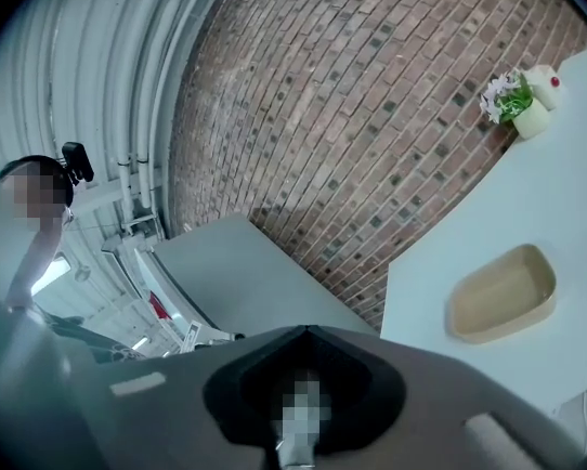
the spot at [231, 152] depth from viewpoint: 82.7 cm
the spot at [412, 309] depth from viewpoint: 31.4 cm
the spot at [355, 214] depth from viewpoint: 62.5 cm
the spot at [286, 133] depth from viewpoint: 64.0 cm
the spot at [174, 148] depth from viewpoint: 110.8 cm
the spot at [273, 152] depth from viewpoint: 70.4 cm
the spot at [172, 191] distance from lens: 136.1 cm
